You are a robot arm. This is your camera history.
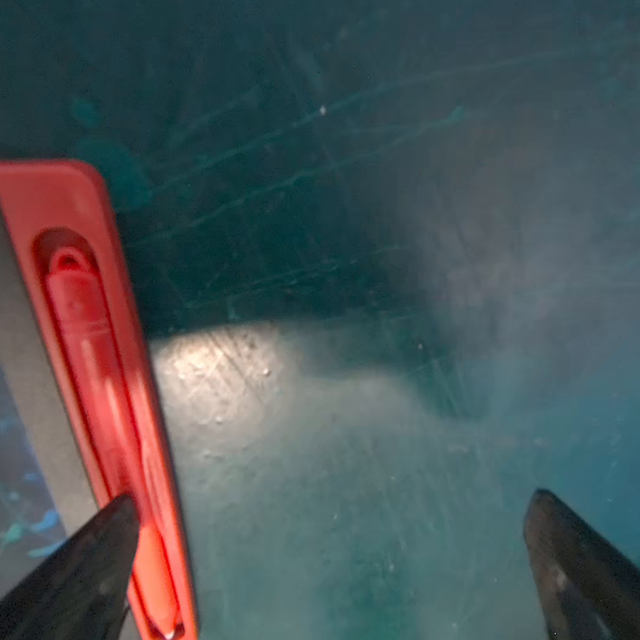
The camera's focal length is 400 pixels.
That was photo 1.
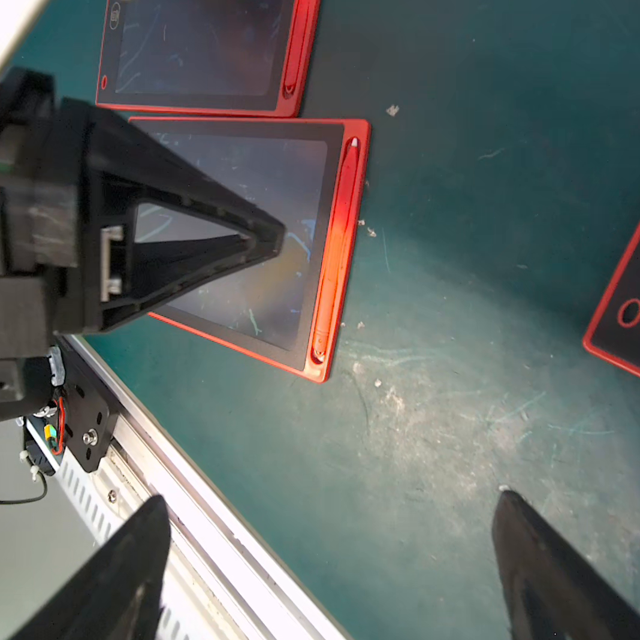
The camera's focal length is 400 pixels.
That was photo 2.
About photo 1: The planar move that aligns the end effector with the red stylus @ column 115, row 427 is 0.046 metres to the left and 0.024 metres up.
